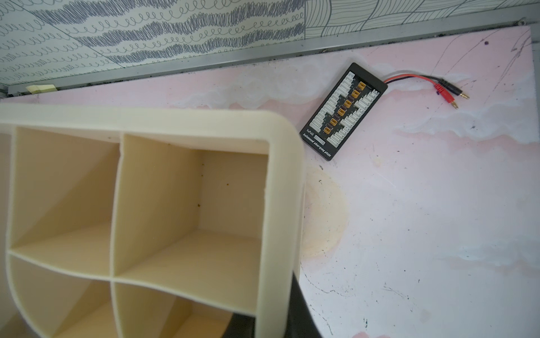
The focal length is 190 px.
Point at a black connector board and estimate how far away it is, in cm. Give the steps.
Location: (357, 92)
Opposite edges: (325, 98), (358, 123)
Size in the image = √((358 - 325)² + (123 - 98)²) = 41 px
Real size ≈ 6.6 cm
Distance from the camera = focal length × real size / size in the image = 190 × 6.6 / 41 = 30.6 cm
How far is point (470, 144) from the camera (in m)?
0.289
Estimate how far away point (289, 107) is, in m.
0.344
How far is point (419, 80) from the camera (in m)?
0.305
